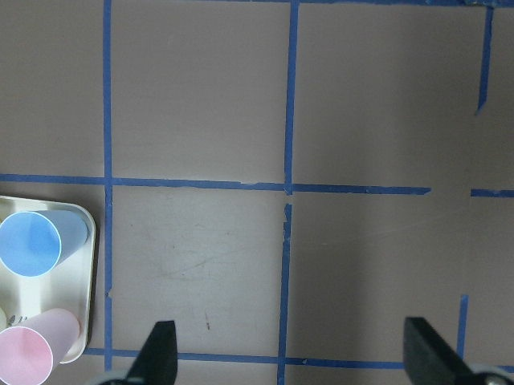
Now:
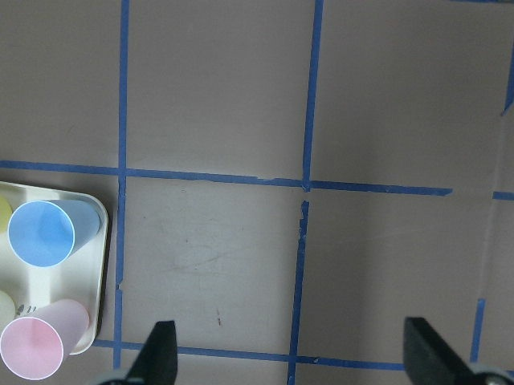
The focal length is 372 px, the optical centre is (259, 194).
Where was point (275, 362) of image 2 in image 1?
[265, 365]
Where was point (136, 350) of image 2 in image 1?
[128, 357]
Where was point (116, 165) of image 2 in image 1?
[102, 175]
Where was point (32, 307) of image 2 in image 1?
[23, 317]
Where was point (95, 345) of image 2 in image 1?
[85, 353]
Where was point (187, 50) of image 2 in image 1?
[168, 61]
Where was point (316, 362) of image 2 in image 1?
[304, 363]
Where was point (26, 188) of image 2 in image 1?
[14, 200]
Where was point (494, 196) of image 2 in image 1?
[472, 194]
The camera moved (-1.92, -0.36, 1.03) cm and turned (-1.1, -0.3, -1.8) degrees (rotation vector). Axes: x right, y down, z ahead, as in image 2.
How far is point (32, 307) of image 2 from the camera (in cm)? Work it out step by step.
Match in image 1: (23, 317)
Lens distortion: small
With the camera's turn undone = (23, 317) rotated by (1.1, 0.3, 1.8) degrees = (24, 301)
Shift in x = 24 - 32 = -8 px, too small to triangulate
Depth: about 50.8 cm
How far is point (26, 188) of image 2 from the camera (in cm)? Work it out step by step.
Match in image 1: (14, 200)
Lens distortion: small
With the camera's turn undone = (14, 200) rotated by (1.1, 0.3, 1.8) degrees = (17, 185)
Shift in x = 17 - 26 = -9 px, too small to triangulate
Depth: about 49.1 cm
